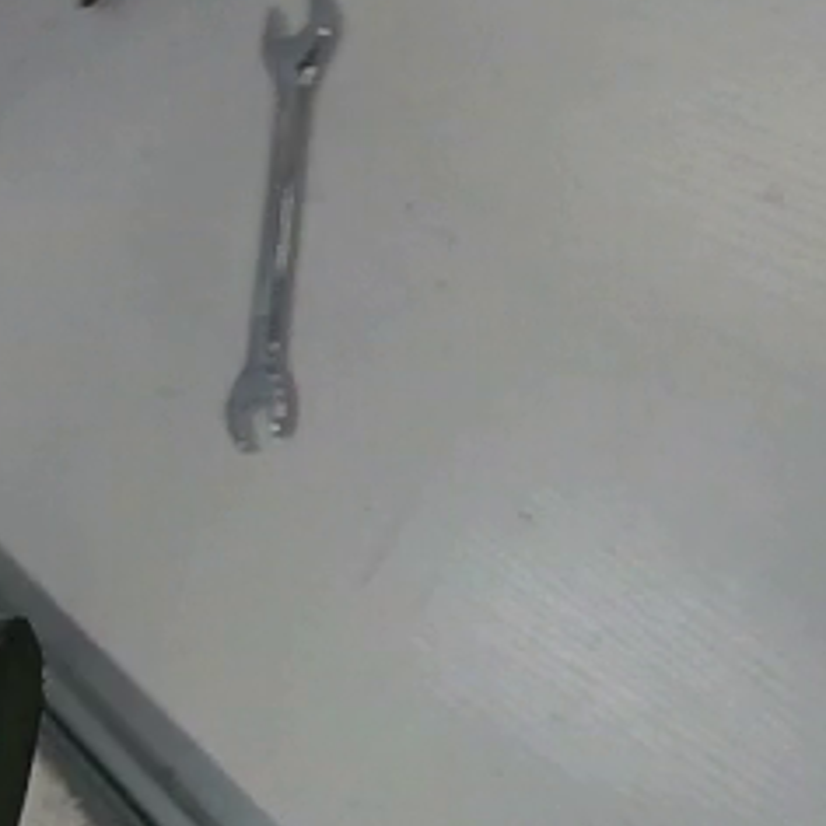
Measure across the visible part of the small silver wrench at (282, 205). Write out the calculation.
Physical span ~ 13.7 cm
Edge pixels: (254, 451), (303, 26)
Span in the image = sqrt((303 - 254)**2 + (451 - 26)**2) = 428 px
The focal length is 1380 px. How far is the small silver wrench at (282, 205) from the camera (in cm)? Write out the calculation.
Depth = focal length * physical span / span in the image = 1380 * 13.7 / 428 = 44.2 cm
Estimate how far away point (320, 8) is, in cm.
43.9
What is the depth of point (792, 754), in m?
0.31
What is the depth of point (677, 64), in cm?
36.4
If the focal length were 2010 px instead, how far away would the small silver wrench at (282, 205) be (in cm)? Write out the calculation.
Depth = focal length * physical span / span in the image = 2010 * 13.7 / 428 = 64.3 cm
